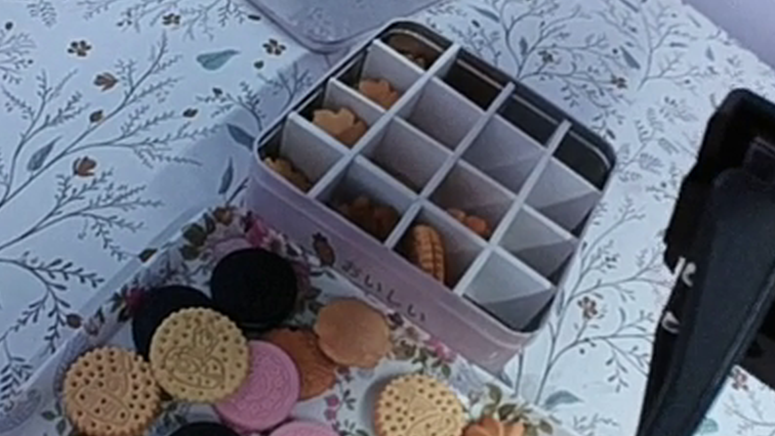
Measure the width of the box located at (467, 139) from the image. Answer in m. Round it. 0.18
Depth of the box located at (467, 139) from the viewer? Answer in m. Round it. 0.40
